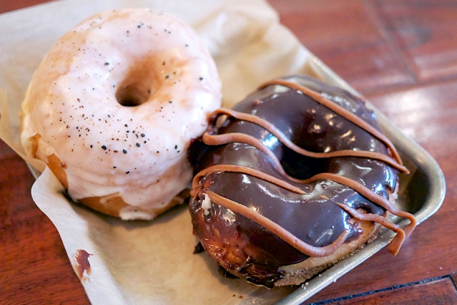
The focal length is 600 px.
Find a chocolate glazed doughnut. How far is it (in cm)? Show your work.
Pixel: (293, 182)
Edges: (194, 229), (386, 138)
Apparent span = √((386 - 194)² + (229 - 138)²) = 212 px
True span ≈ 9.0 cm
Depth = focal length · true span / apparent span = 600 · 9.0 / 212 = 25.5 cm
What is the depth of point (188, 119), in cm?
26.8
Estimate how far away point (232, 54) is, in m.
0.353
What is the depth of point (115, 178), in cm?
26.1
